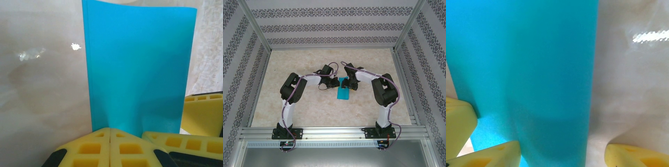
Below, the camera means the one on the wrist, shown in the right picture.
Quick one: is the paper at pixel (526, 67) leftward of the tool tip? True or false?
True
